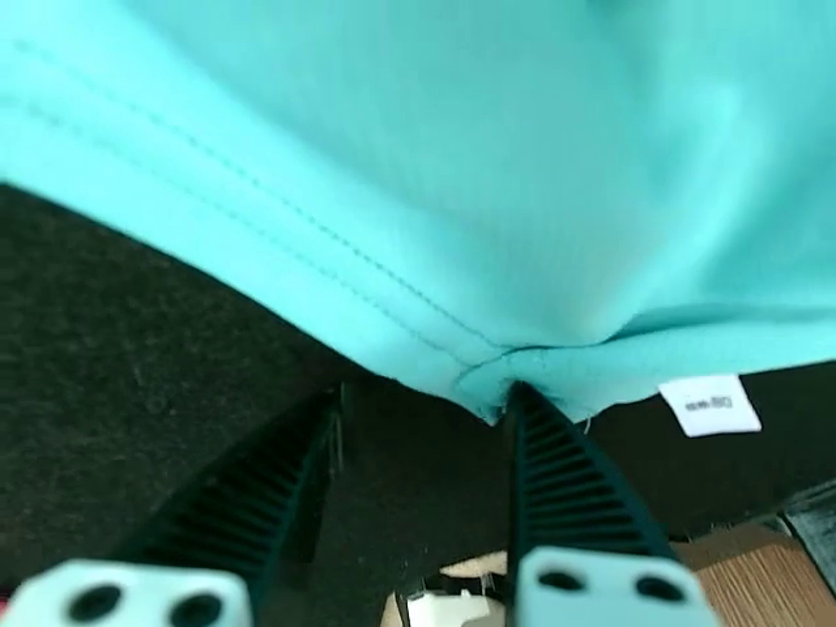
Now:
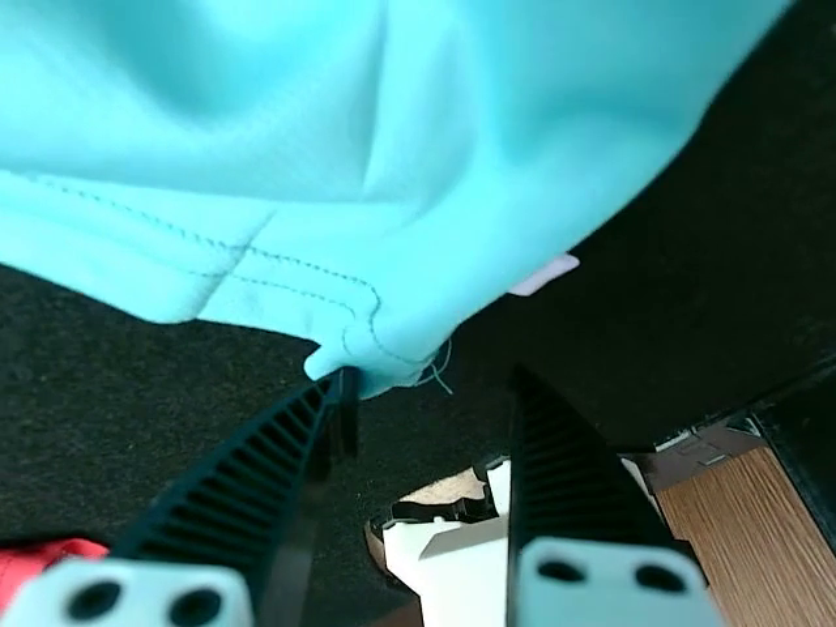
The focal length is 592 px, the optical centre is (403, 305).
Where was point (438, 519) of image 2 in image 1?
[465, 592]
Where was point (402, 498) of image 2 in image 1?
[439, 564]
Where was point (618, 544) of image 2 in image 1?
on the gripper
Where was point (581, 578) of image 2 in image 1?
on the gripper
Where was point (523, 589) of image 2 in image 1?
on the gripper
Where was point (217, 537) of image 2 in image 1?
on the gripper
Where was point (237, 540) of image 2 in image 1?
on the gripper
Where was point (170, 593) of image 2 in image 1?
on the gripper
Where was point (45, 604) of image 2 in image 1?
on the gripper
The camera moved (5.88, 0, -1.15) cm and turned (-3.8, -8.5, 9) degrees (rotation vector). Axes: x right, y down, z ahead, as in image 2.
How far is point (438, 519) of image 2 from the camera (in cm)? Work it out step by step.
Match in image 1: (465, 592)
Lens distortion: small
With the camera's turn undone = (465, 592) rotated by (3.8, 8.5, -9) degrees = (594, 533)
Parallax in x = 594 - 438 = 156 px
Pixels from centre = 594 - 403 = 191 px
Depth = (focal length × move right - pixels from centre × move ahead) / parallax = (592 × 5.88 - 191 × (-1.15)) / 156 = (3480.96 - (-219.65)) / 156 = 3700.61 / 156 = 23.7 cm
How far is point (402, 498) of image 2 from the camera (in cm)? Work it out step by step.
Match in image 1: (439, 564)
Lens distortion: small
With the camera's turn undone = (439, 564) rotated by (3.8, 8.5, -9) degrees = (564, 509)
Parallax in x = 564 - 402 = 162 px
Pixels from centre = 564 - 403 = 161 px
Depth = (focal length × move right - pixels from centre × move ahead) / parallax = (592 × 5.88 - 161 × (-1.15)) / 162 = (3480.96 - (-185.15)) / 162 = 3666.11 / 162 = 22.6 cm
